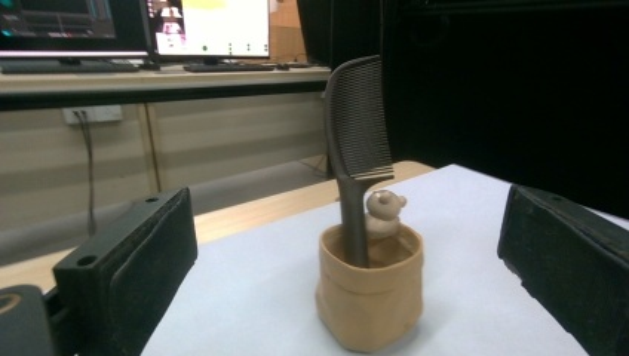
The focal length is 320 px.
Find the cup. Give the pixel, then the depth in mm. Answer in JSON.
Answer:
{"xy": [368, 292], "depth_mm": 206}

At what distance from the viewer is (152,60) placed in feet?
4.798

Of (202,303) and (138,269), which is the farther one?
(202,303)

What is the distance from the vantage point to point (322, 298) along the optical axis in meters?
0.239

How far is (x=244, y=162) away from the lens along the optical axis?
62.05 inches

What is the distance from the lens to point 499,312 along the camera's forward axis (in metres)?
0.272

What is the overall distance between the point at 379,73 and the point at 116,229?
0.237 metres

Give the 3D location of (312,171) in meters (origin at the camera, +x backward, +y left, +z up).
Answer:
(-2.233, 0.008, 0.041)

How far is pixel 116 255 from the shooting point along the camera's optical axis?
0.198 ft

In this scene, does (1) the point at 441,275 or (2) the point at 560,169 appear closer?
(1) the point at 441,275

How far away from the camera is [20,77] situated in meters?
0.992

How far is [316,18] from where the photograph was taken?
72.52 inches

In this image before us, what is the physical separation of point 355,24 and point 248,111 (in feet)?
2.001

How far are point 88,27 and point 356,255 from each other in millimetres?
1591

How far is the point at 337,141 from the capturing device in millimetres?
257

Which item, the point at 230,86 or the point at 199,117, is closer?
the point at 230,86

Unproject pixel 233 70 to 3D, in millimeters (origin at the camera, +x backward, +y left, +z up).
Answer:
(-1501, 373, 501)

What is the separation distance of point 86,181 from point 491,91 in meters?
1.376
